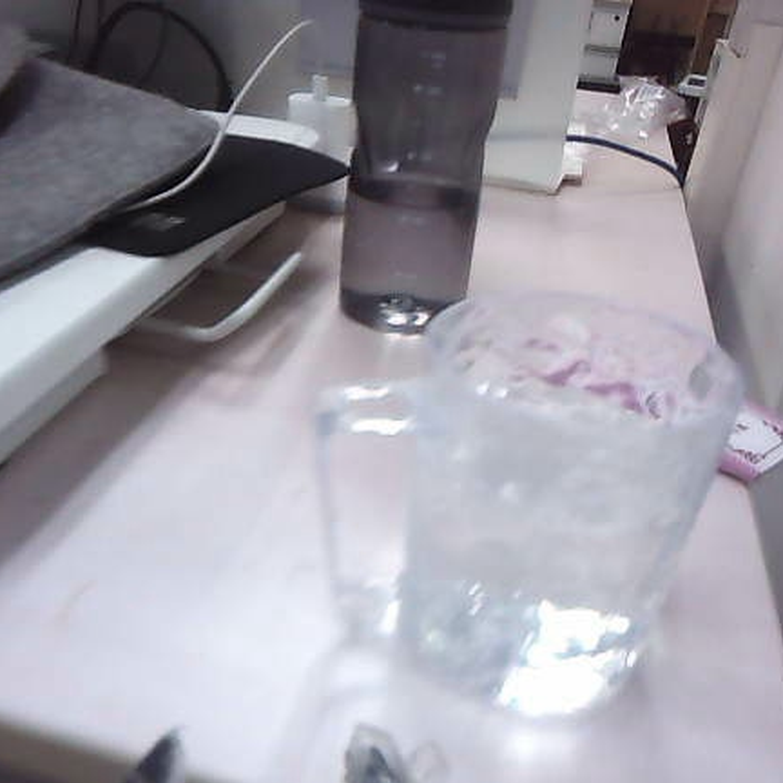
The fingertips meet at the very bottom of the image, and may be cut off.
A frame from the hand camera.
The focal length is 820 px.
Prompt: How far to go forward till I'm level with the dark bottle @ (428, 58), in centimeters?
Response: 33.5 cm

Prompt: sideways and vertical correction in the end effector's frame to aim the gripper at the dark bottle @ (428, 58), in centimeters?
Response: Right 4.3 cm, then up 4.9 cm

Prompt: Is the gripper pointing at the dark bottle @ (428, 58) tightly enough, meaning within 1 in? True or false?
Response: False

